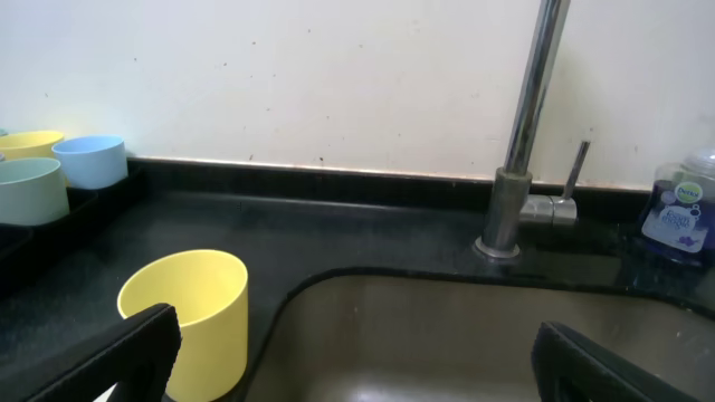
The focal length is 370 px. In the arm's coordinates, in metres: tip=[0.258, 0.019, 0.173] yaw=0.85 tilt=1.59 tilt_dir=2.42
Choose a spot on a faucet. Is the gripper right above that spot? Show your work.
Faucet: at (523, 145)
Going straight down, the gripper lands: below the image
Error right in the image ~ 0.157 m
Error up in the image ~ 0.277 m
Image right, in the arm's axes = (cos(yaw), sin(yaw)) = (cos(0.85), sin(0.85)) = (0.660, 0.751)
Image up, in the arm's axes = (-sin(yaw), cos(yaw)) = (-0.751, 0.660)
Move = error right * image right + error up * image up = 0.157 * (0.660, 0.751) + 0.277 * (-0.751, 0.660) = (-0.104, 0.301) m
Target = tip + move = (0.258, 0.019) + (-0.104, 0.301) = (0.154, 0.320) m
Distance to move = sqrt((-0.104)**2 + 0.301**2) = 0.318 m
Lined up (within 0.02 m)? 0.318 >= 0.02, so no
